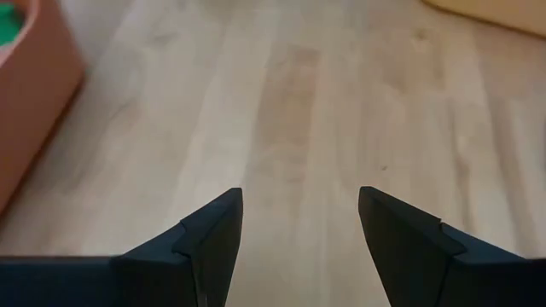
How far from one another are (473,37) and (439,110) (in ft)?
0.442

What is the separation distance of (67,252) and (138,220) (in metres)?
0.045

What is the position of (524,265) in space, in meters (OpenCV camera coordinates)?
(0.039, 0.017, 0.043)

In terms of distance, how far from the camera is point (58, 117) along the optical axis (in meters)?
0.205

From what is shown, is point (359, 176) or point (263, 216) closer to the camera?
point (263, 216)

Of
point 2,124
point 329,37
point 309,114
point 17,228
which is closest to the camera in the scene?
point 2,124

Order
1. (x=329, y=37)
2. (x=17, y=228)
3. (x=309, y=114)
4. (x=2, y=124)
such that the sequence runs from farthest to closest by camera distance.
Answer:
(x=329, y=37) → (x=309, y=114) → (x=17, y=228) → (x=2, y=124)

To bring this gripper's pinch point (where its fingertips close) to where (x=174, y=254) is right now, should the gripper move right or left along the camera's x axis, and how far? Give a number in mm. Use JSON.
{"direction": "left", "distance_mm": 32}

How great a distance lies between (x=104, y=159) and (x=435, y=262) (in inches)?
8.40

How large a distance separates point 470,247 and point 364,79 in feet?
0.785

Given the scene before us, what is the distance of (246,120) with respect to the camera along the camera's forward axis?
0.765 ft

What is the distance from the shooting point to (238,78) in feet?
0.817

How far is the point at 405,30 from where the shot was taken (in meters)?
0.315

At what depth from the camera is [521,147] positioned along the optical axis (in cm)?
27.4

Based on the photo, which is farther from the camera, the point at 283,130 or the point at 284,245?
the point at 283,130

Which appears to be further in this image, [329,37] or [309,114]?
[329,37]

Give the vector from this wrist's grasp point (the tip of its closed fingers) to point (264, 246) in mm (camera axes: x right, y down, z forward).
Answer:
(-18, 45, 87)

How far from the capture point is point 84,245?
0.580 feet

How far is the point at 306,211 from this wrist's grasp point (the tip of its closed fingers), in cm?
10.5

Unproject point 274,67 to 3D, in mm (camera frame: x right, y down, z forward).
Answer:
(-1, -84, 261)

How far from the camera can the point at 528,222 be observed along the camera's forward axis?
0.792ft

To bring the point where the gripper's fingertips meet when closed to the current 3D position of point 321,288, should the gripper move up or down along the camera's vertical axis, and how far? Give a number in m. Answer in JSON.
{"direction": "down", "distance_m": 0.073}

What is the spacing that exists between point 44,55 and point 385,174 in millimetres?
256

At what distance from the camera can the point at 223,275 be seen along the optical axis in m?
0.081

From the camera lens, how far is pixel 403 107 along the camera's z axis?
0.269 metres

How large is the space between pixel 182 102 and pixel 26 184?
12.0 cm

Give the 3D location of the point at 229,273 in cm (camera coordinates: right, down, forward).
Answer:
(-1.5, 3.7, 8.7)
